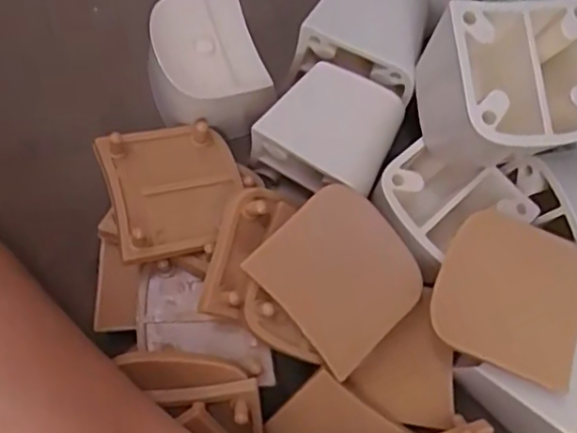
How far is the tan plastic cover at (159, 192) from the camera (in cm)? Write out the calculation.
Edges: (158, 129), (190, 253)
True size ~ 4.8 cm
Apparent size = sqrt((190 - 158)**2 + (253 - 129)**2) = 128 px
Focal length ~ 660 px
Distance from the camera = focal length * true size / apparent size = 660 * 4.8 / 128 = 24.8 cm
